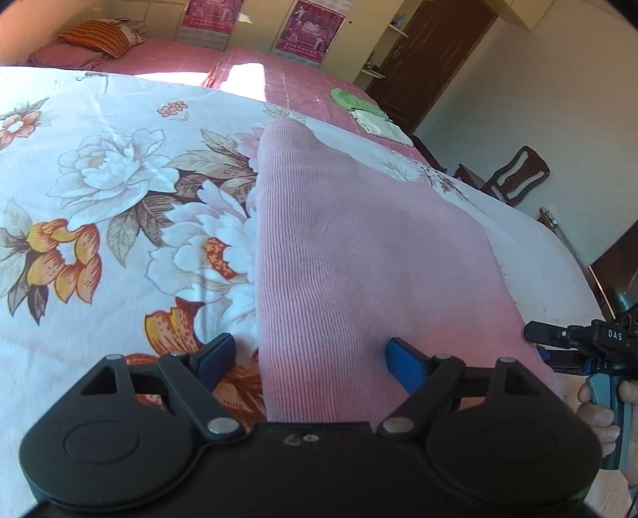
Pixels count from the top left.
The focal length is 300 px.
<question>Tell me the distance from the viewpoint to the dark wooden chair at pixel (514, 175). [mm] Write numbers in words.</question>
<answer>One thousand nine hundred forty-four millimetres</answer>
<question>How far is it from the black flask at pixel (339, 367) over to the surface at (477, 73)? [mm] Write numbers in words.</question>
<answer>No black flask in this image</answer>
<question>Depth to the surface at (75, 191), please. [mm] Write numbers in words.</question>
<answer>One hundred forty-four millimetres</answer>
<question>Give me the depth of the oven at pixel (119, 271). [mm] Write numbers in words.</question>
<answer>No oven in view</answer>
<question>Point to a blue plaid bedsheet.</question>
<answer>No blue plaid bedsheet in view</answer>
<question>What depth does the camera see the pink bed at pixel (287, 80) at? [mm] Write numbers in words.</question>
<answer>One thousand one hundred forty-four millimetres</answer>
